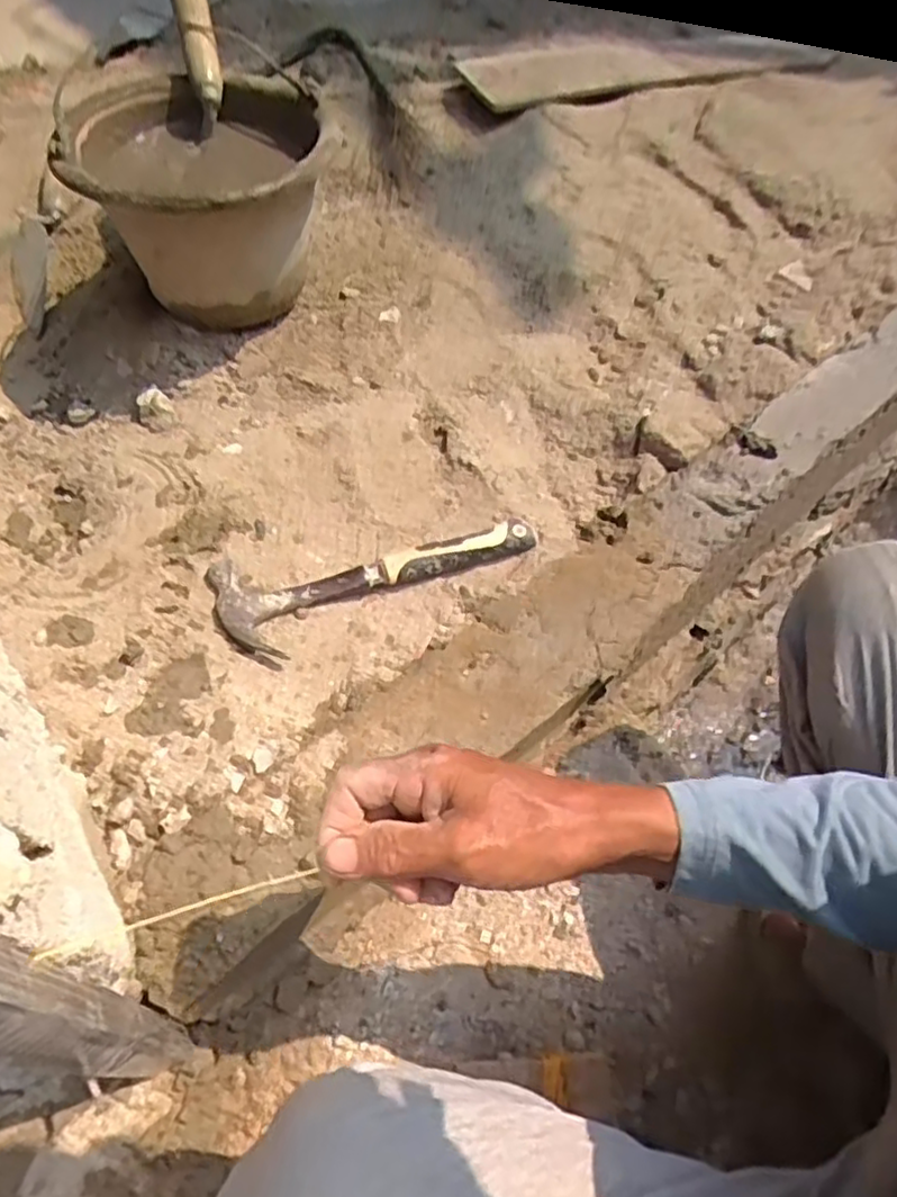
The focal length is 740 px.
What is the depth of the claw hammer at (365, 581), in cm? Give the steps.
Opposite edges: (209, 588), (537, 544)
Physical span across the view ≈ 29.3 cm
Span in pixels = sqrt((537 - 209)^2 + (588 - 544)^2) = 331 px
Distance from the camera = focal length * physical span / span in pixels = 740 * 29.3 / 331 = 65.5 cm
